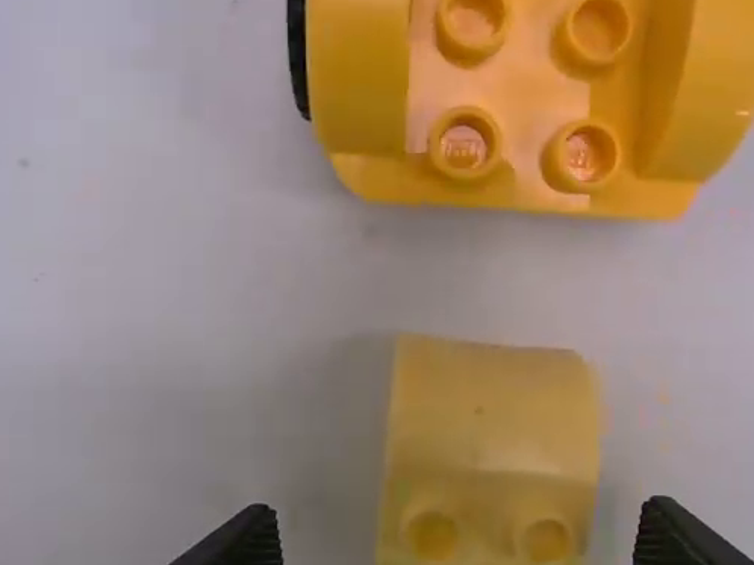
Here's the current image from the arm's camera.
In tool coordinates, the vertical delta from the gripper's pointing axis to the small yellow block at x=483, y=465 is 2 cm up.
